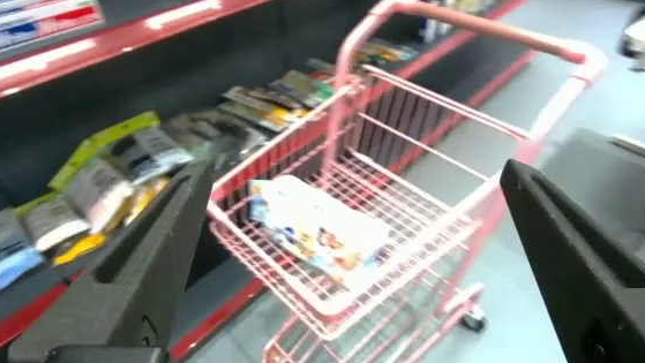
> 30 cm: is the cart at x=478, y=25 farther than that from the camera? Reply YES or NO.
YES
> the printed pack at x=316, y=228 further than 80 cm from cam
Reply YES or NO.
NO
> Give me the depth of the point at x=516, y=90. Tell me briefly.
Approximately 211.3 cm.
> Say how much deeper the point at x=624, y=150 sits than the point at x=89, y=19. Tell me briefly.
113.0 cm behind.
